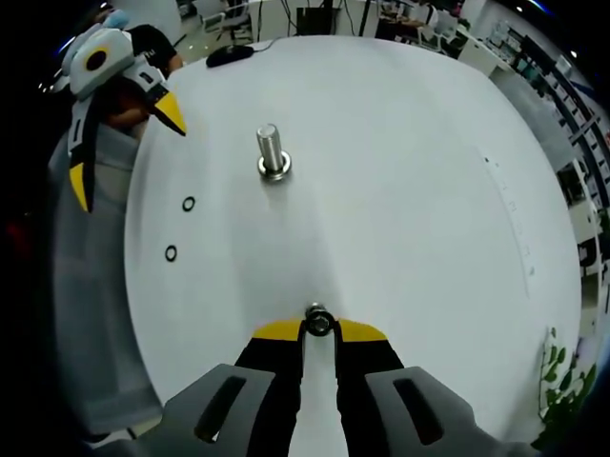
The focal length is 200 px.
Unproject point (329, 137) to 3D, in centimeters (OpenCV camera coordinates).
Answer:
(2.1, -11.8, 23.0)

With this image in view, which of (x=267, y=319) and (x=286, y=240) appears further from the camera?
(x=286, y=240)

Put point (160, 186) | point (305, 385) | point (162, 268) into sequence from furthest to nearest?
1. point (160, 186)
2. point (162, 268)
3. point (305, 385)

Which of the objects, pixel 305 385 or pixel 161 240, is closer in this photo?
pixel 305 385

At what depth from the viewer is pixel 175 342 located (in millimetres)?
159

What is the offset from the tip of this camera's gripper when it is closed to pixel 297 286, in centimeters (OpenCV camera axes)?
(-1.8, -1.3, 5.6)

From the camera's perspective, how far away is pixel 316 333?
121mm

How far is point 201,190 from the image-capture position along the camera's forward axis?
20.6 centimetres

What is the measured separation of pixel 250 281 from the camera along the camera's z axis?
0.181 meters

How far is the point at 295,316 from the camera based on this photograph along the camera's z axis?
0.174 metres

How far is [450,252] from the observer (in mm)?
195

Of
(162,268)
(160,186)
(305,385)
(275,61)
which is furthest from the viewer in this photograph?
(275,61)

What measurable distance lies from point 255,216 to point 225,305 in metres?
0.094

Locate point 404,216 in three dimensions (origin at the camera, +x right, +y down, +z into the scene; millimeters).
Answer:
(100, -18, 204)

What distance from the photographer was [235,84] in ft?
0.875

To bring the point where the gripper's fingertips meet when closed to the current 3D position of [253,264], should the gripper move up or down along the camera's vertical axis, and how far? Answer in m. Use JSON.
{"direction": "up", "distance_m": 0.032}

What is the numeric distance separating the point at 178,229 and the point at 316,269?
160 millimetres

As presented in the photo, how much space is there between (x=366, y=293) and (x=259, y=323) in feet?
0.342

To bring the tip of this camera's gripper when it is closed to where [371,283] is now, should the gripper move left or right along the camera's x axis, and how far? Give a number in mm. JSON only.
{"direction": "right", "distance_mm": 52}

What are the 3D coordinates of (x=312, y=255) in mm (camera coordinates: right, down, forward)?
(0, 21, 190)

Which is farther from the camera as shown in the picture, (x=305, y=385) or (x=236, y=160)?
(x=236, y=160)

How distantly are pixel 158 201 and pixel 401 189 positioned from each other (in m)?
0.299

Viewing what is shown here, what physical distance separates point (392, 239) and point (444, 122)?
256 mm

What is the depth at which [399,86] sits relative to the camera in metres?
0.278

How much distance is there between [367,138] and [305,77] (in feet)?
0.559

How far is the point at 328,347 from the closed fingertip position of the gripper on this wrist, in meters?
0.061

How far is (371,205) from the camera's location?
20.6 cm
